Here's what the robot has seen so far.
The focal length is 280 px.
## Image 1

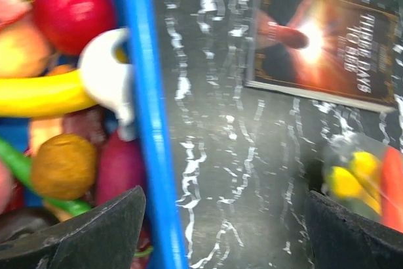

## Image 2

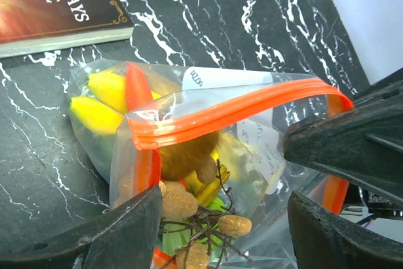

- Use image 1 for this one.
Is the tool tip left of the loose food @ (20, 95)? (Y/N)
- N
